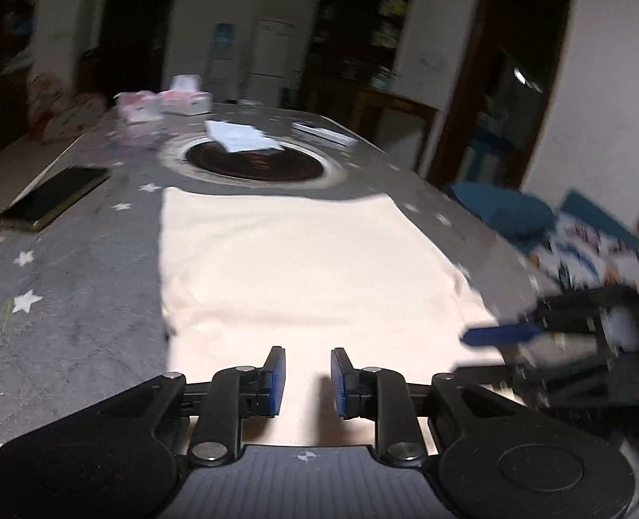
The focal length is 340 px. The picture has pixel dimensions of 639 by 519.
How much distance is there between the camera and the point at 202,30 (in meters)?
3.60

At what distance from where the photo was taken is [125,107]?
0.62 meters

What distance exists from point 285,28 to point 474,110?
2.87 meters

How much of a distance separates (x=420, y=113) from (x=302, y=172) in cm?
222.6

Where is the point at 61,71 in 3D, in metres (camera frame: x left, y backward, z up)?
(2.853, -2.467, 2.168)

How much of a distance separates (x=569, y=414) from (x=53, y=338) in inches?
11.66

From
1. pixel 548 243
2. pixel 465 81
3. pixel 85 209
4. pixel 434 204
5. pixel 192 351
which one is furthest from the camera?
pixel 465 81

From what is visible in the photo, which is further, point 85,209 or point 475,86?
point 475,86

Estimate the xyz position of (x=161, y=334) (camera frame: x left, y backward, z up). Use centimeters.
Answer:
(10.0, -19.2, -4.7)

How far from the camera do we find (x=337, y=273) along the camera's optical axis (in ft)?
0.93

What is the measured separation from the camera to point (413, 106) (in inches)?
89.68

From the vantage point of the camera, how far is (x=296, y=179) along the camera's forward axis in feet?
1.58

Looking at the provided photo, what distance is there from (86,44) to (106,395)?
4.75 metres

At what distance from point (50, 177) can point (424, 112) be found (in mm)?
2546

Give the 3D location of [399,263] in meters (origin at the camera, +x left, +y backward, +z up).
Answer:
(-0.077, -0.321, -0.003)

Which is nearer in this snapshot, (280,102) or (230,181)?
(230,181)

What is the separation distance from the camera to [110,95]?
341.9cm

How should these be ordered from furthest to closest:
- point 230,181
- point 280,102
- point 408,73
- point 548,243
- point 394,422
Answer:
point 280,102 → point 408,73 → point 548,243 → point 230,181 → point 394,422

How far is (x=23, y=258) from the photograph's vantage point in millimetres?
208

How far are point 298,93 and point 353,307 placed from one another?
183.01 inches

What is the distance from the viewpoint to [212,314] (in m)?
0.20

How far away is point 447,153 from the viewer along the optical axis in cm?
245.9
